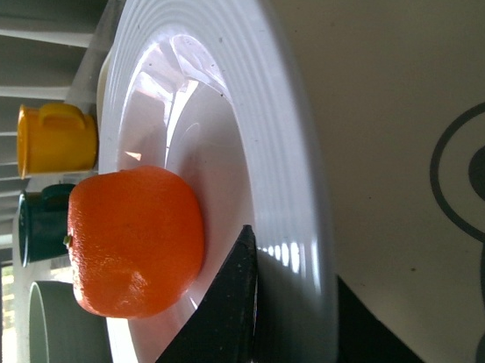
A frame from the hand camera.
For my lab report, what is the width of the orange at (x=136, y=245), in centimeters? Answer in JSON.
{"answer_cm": 5.7}

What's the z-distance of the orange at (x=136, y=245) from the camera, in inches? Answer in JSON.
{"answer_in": 5.5}

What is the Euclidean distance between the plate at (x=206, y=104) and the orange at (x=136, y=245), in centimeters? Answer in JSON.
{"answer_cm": 6.8}

